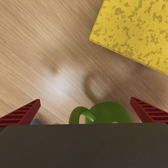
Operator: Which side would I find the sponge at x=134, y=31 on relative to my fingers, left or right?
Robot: right
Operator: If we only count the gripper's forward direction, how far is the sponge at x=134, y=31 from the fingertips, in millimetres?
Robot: 15 mm
